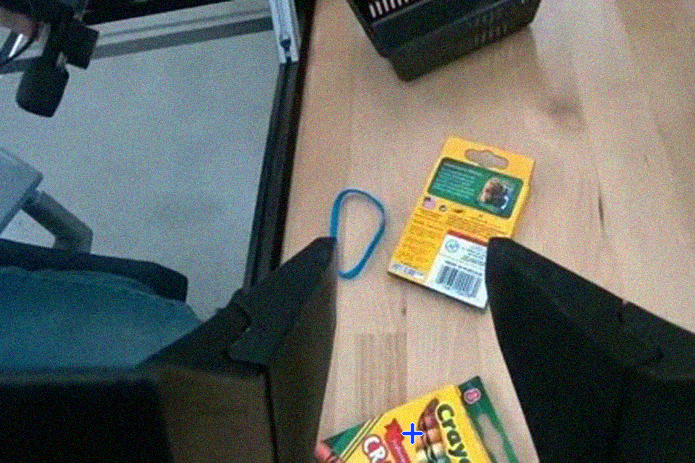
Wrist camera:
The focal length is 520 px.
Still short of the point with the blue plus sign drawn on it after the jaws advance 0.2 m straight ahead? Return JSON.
{"result": false}
